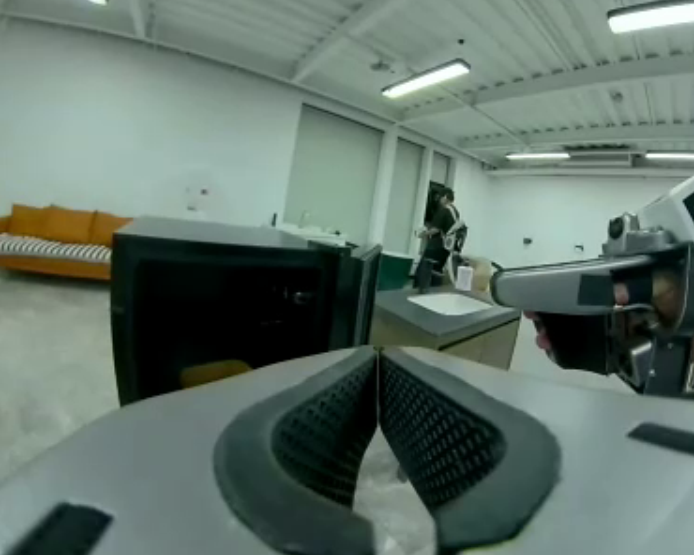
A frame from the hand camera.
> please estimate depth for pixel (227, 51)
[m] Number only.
2.488
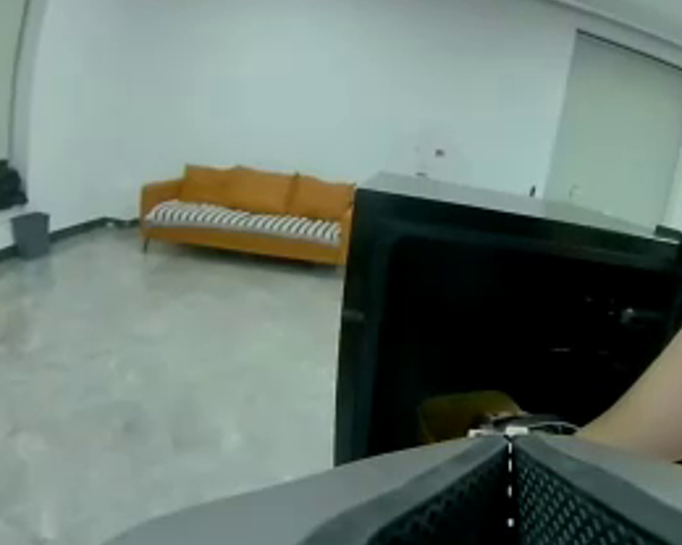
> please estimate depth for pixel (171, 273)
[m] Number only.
2.769
